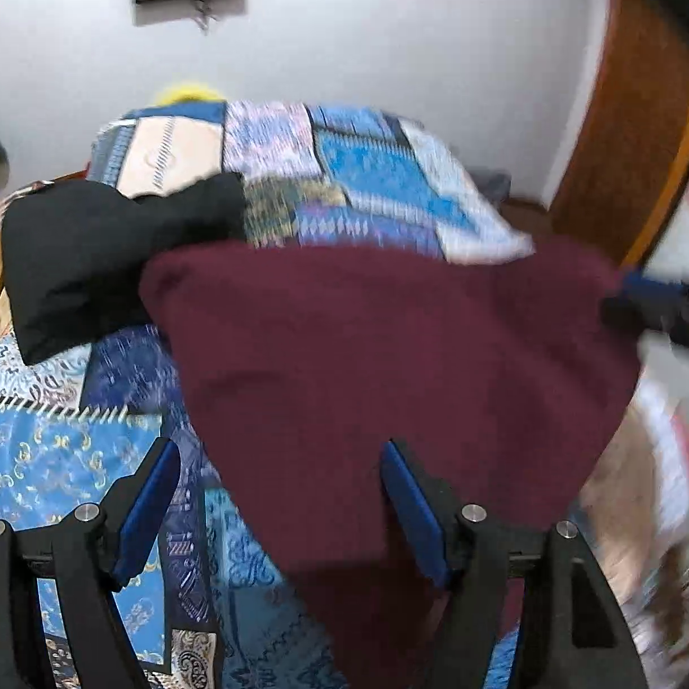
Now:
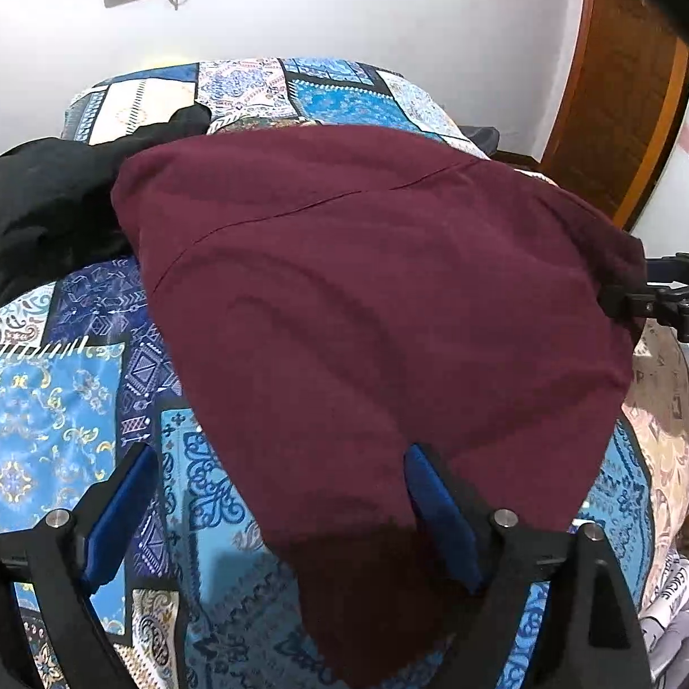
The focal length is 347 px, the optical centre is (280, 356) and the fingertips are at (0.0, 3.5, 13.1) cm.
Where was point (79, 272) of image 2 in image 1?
[115, 336]
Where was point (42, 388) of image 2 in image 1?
[83, 449]
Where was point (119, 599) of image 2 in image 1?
[158, 636]
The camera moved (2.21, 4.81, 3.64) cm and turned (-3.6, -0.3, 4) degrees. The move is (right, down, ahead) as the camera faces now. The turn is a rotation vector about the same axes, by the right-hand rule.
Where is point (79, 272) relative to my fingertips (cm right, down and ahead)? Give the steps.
Match in image 1: (115, 336)
Lens distortion: too large to triangulate
Depth ≈ 26.2 cm
Right of the camera ≈ -17.7 cm
Down from the camera ≈ -7.3 cm
From the fingertips = (right, down, depth) − fingertips = (-17.7, -7.3, 26.2) − (0.0, 3.5, 13.1) = (-17.7, -10.8, 13.1) cm
If I closed now, would that point be between the fingertips? no
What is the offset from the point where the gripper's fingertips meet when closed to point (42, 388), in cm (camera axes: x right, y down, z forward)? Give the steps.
Match in image 1: (83, 449)
Lens distortion: too large to triangulate
Depth ≈ 21.2 cm
Right of the camera ≈ -17.7 cm
Down from the camera ≈ 2.4 cm
From the fingertips = (right, down, depth) − fingertips = (-17.7, 2.4, 21.2) − (0.0, 3.5, 13.1) = (-17.7, -1.1, 8.1) cm
If I closed now, would that point be between the fingertips? no
